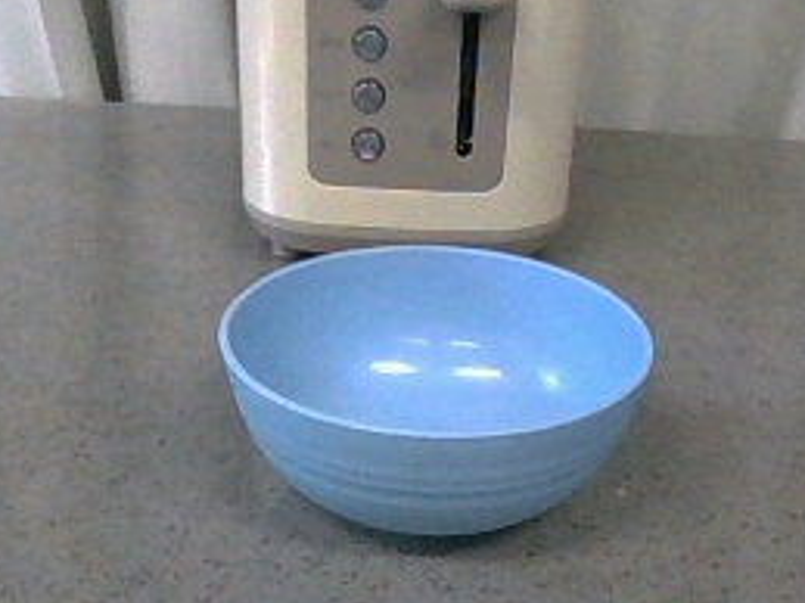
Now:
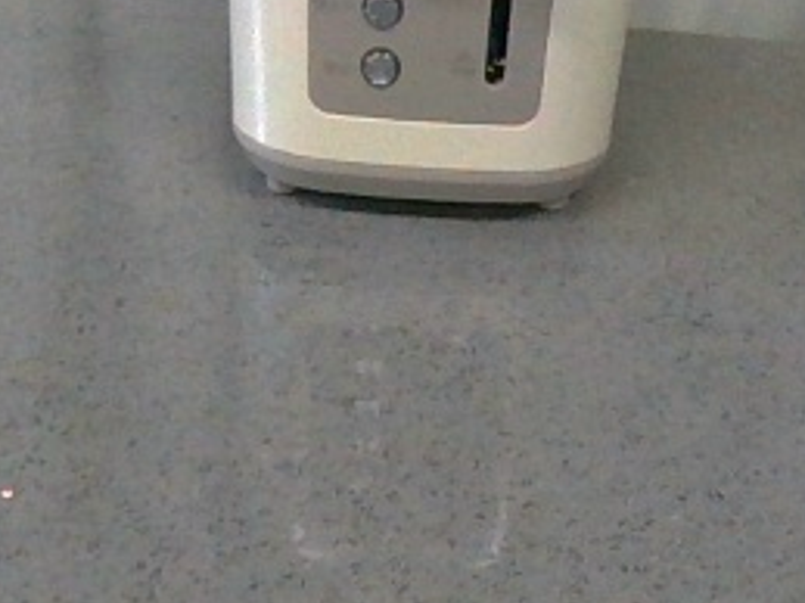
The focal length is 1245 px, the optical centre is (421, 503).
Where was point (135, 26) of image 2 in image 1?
[156, 132]
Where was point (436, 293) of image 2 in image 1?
hidden
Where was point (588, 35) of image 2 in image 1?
[541, 114]
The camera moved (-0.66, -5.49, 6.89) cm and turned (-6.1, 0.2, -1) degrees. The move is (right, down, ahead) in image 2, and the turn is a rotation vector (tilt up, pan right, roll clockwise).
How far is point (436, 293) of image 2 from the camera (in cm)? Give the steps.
Same point in image 1: hidden, so can't triangulate
Depth by eye ≈ 48.6 cm
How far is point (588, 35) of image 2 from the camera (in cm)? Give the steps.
Same point in image 1: (541, 114)
Lens distortion: small
With the camera's turn undone = (541, 114) rotated by (6.1, -0.2, 1) degrees = (550, -35)
Shift in y = -35 − 35 = -70 px
Pixels from centre = -35 − 503 = -538 px
Depth = (focal length × move down − pixels from centre × move ahead) ÷ shift = (1245 × (-5.49) − (-538) × 6.89) ÷ (-70) = (-6835.05 − (-3706.82)) ÷ (-70) = -3128.23 ÷ (-70) = 44.7 cm
